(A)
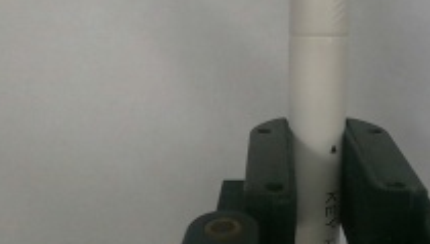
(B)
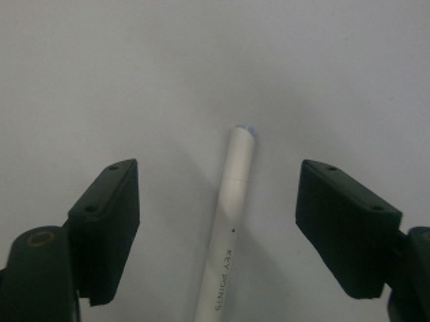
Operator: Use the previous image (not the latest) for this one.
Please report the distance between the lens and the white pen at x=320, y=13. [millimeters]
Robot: Roughly 72 millimeters from the viewpoint.
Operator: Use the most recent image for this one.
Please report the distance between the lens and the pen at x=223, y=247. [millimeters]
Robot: Close to 142 millimeters.
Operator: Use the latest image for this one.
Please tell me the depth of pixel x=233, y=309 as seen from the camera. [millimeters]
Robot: About 148 millimeters.
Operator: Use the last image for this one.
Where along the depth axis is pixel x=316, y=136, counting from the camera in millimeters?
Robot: It's roughly 164 millimeters from the lens.
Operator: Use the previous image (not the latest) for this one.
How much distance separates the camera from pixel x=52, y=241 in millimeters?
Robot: 155 millimeters.
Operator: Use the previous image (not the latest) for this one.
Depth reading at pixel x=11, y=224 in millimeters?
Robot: 156 millimeters.
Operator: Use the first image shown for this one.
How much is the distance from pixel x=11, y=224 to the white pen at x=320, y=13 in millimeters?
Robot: Around 130 millimeters.
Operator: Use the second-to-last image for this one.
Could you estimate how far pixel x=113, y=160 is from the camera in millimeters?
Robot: The depth is 153 millimeters.
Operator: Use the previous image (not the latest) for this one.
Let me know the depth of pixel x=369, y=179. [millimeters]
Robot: The camera is 67 millimeters from pixel x=369, y=179.
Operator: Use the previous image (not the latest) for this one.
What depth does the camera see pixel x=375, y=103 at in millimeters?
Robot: Pixel x=375, y=103 sits about 147 millimeters away.
